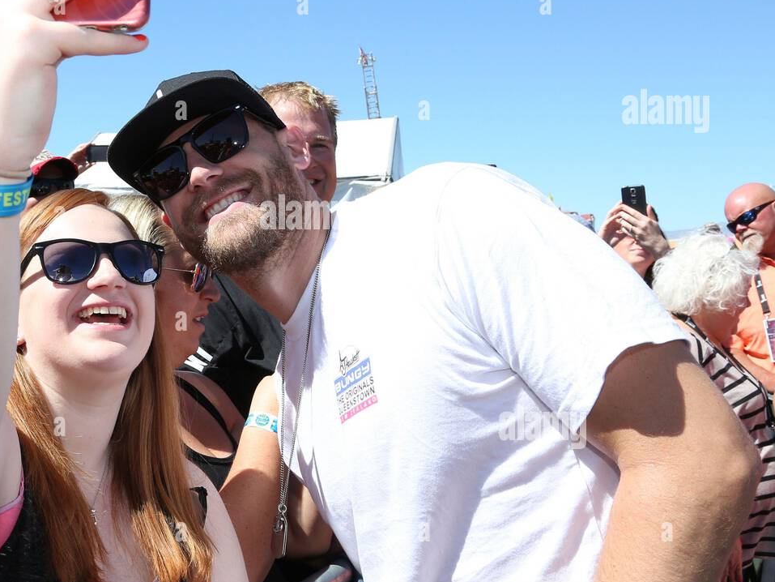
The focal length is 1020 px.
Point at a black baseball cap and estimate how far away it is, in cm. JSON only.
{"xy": [183, 104], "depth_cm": 130.9}
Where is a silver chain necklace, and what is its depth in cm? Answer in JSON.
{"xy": [283, 407], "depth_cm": 122.7}
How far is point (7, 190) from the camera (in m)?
0.663
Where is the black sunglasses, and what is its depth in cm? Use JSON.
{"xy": [88, 256], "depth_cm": 108.3}
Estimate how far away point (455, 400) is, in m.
0.984
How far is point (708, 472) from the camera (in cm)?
89.4
